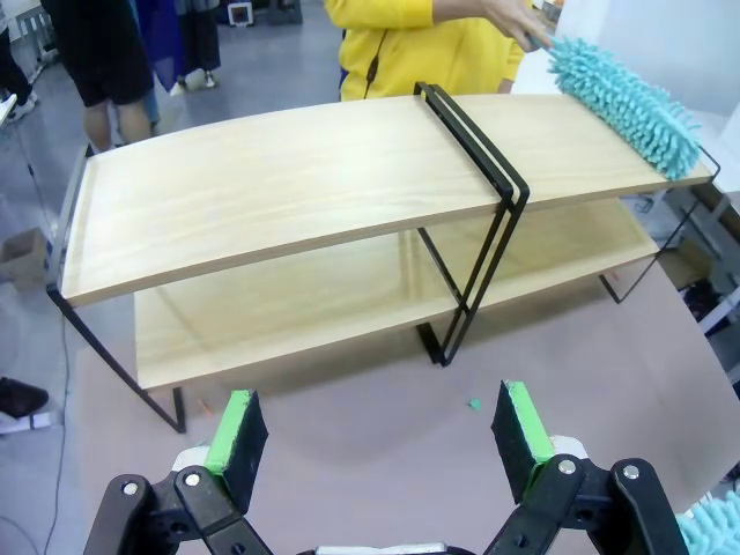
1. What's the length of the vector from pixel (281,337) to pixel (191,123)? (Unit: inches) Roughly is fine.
91
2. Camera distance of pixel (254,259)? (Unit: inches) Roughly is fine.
13
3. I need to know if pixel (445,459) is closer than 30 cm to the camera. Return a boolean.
False
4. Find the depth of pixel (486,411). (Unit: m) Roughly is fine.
0.60
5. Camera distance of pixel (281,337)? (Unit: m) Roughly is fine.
0.48
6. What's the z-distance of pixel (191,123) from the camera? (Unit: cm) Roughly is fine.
228
